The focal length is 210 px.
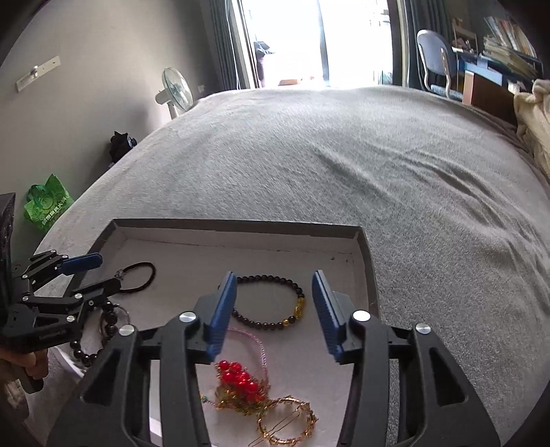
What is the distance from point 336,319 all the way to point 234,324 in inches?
4.05

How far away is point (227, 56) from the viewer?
1.669 metres

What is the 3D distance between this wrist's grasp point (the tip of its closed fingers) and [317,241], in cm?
6.8

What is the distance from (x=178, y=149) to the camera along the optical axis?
1.391ft

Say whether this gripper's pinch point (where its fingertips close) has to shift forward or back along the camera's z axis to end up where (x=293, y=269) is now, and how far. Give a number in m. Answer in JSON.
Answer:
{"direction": "forward", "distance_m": 0.054}

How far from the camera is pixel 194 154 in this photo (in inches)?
15.22

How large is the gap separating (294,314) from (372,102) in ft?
2.087

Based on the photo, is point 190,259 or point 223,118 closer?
point 190,259

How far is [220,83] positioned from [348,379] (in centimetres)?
265.1

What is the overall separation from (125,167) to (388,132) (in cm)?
60.2

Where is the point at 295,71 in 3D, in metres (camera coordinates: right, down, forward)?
(0.287, -1.925, 2.119)

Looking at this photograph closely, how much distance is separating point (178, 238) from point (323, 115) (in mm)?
431

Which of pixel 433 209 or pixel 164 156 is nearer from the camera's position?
pixel 433 209

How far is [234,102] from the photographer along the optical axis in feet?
2.131

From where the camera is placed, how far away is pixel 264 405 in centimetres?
10.4

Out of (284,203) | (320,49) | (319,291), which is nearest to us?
(319,291)

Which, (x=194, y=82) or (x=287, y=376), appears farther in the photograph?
(x=194, y=82)

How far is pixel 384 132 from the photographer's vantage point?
13.93 inches

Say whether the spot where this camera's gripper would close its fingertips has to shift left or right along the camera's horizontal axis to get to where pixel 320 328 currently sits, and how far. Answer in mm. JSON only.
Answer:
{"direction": "right", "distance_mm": 35}

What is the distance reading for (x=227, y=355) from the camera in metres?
0.136

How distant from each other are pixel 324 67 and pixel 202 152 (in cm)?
226.0

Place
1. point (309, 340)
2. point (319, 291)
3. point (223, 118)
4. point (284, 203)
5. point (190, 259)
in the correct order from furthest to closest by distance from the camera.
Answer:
1. point (223, 118)
2. point (284, 203)
3. point (190, 259)
4. point (309, 340)
5. point (319, 291)

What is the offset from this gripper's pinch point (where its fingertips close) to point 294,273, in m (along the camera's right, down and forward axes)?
(0.018, 0.005, 0.052)

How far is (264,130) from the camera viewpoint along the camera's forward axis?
1.371ft

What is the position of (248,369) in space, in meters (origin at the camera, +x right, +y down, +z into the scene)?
(-0.018, 0.105, 0.128)

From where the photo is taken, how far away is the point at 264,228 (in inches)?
7.32

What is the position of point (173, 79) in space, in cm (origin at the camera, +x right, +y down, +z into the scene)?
(-75.6, -110.8, 119.6)
